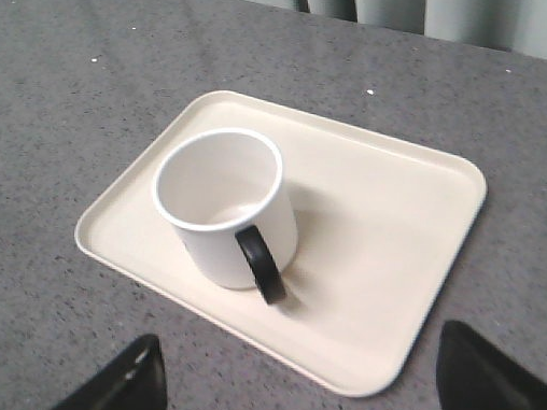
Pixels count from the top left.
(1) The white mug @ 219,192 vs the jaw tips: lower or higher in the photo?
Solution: The white mug @ 219,192 is higher in the photo.
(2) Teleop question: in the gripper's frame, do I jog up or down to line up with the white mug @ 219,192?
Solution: Move down.
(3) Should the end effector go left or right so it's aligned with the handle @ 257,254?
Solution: I'm going with left.
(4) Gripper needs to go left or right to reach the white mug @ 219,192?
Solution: The white mug @ 219,192? left.
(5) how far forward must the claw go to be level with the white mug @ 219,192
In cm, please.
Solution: 32 centimeters forward.
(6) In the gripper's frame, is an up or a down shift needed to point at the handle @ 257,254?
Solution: You'd move down.
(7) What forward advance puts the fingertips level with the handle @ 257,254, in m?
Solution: About 0.21 meters.
